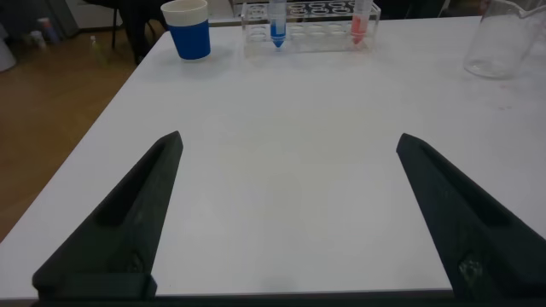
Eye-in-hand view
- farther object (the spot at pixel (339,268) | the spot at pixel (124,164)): The spot at pixel (124,164).
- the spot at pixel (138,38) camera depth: 198.3 cm.
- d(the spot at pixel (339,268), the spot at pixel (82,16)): 349.5 cm.
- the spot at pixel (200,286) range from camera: 21.3 cm.
